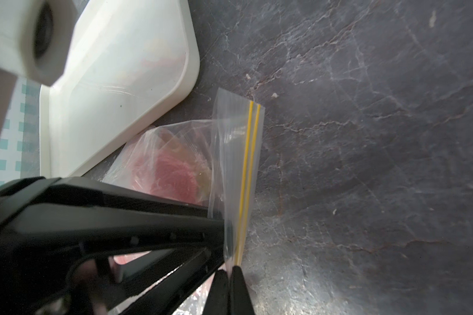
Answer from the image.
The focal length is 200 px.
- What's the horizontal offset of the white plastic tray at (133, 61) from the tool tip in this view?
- To be in line with the white plastic tray at (133, 61), the fingertips should slide 123 mm to the left.
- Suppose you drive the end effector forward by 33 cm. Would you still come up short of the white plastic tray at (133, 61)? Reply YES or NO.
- NO
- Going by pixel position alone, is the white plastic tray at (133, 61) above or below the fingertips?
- In the image, the white plastic tray at (133, 61) is above the fingertips.
